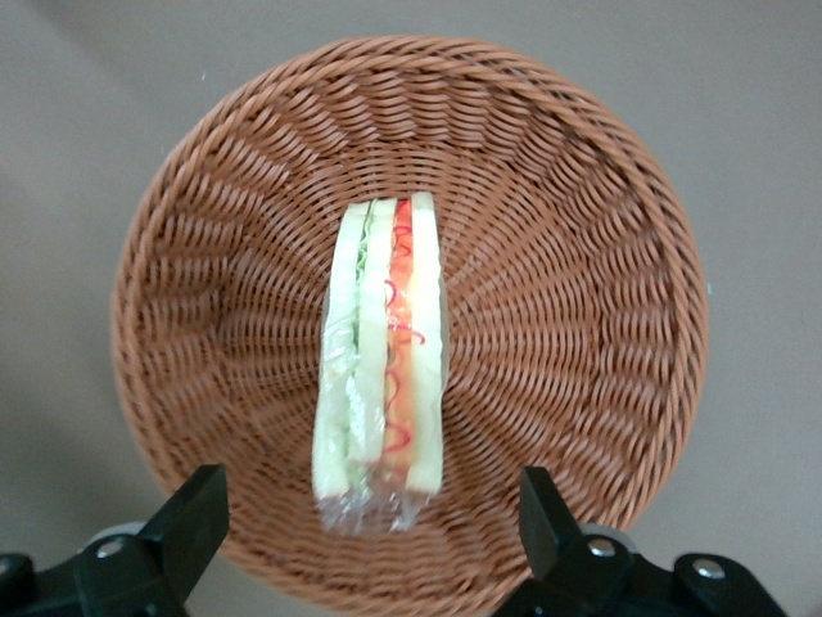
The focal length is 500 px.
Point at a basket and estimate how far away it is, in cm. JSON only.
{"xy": [578, 257], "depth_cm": 28.4}
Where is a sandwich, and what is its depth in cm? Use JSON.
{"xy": [384, 347], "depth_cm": 20.4}
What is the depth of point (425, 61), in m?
0.230
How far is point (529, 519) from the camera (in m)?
0.134
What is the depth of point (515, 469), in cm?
29.9
